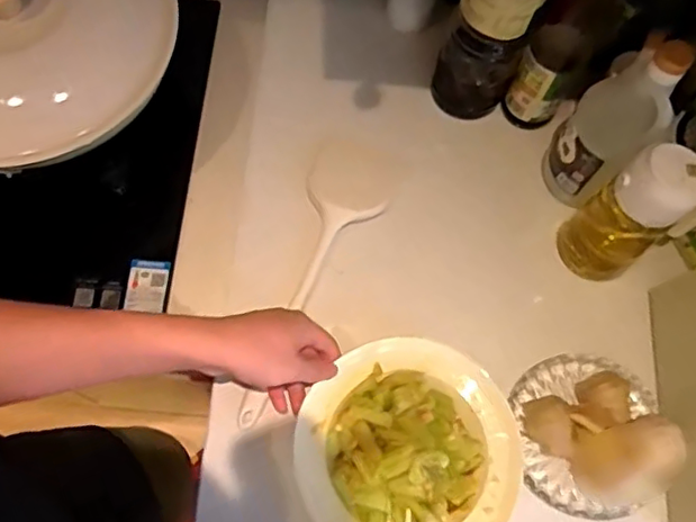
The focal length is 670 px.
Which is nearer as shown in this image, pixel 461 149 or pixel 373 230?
pixel 373 230

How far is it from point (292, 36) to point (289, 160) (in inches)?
6.51

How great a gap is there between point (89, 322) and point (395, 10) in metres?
0.510

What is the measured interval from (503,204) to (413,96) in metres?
0.173

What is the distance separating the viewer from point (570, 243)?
0.697m

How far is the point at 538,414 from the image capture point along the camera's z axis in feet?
2.075

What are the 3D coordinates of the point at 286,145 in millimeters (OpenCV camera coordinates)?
(-72, -133, 766)

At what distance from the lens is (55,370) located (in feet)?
1.552

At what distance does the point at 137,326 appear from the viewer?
1.612 feet

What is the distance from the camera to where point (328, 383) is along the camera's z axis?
61.4 centimetres

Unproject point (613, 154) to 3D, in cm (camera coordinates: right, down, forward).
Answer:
(24.2, -9.7, 62.3)

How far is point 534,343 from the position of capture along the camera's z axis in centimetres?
85.8

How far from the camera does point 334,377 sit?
0.612 metres

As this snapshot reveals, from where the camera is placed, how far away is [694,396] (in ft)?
2.017

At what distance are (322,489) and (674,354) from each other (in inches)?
13.86

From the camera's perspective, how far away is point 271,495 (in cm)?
60.9

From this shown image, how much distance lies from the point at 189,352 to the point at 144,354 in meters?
0.033

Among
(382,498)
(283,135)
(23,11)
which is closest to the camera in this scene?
(382,498)

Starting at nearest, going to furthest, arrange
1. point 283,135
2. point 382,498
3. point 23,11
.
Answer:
point 382,498, point 23,11, point 283,135

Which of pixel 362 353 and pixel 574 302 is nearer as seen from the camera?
pixel 362 353

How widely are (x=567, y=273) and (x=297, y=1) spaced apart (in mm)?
468

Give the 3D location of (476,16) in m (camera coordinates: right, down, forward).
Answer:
(0.118, -0.228, 0.628)

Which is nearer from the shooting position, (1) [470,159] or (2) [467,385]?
(2) [467,385]
